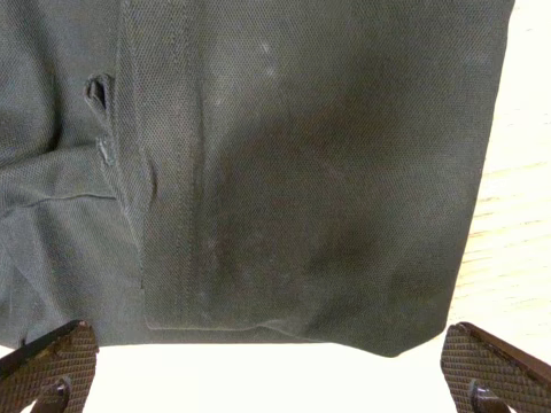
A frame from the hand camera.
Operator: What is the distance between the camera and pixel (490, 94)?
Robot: 157 millimeters
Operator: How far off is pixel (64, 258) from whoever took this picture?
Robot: 192 millimeters
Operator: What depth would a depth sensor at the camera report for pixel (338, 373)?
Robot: 211 millimeters
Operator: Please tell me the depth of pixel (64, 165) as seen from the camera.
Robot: 175 millimeters
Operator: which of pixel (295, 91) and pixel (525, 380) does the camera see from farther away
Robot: pixel (295, 91)
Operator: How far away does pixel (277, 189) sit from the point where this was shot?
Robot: 163 millimeters
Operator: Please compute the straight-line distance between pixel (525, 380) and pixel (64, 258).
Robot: 200 millimeters
